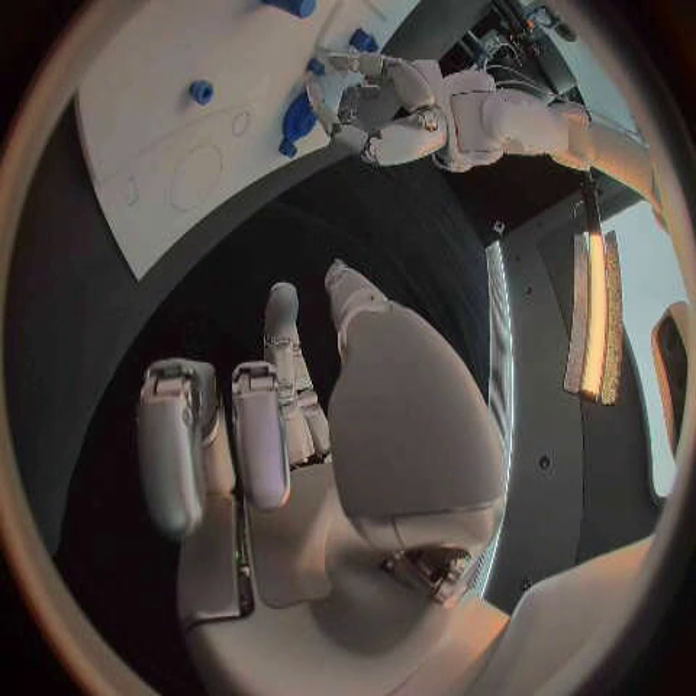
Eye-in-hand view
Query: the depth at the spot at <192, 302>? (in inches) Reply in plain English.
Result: In camera coordinates, the spot at <192, 302> has a depth of 9.0 inches.
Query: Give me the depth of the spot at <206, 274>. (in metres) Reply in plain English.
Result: The camera sees the spot at <206, 274> at a depth of 0.243 metres.
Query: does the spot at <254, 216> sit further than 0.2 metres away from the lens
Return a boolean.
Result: true
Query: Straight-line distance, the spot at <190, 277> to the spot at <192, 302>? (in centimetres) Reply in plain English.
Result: The straight-line distance between the spot at <190, 277> and the spot at <192, 302> is 3.0 centimetres.
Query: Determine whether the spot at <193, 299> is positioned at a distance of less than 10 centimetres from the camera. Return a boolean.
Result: false
